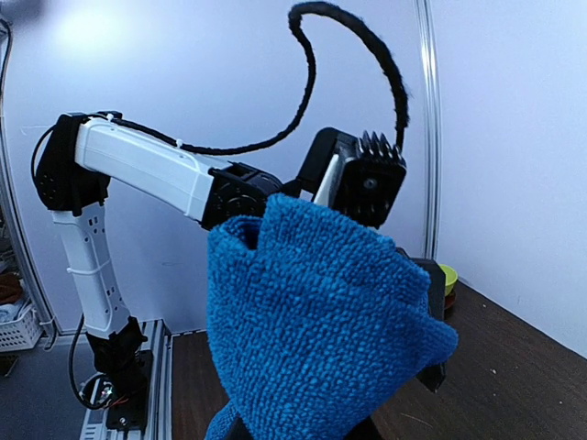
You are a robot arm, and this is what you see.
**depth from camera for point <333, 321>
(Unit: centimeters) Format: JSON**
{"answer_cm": 6.2}

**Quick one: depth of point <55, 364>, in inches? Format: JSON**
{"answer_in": 18.7}

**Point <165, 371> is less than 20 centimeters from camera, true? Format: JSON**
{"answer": false}

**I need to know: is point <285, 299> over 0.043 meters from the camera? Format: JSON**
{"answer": true}

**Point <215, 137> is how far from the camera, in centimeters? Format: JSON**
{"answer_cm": 59.6}

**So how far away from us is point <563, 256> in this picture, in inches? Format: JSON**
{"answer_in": 17.0}

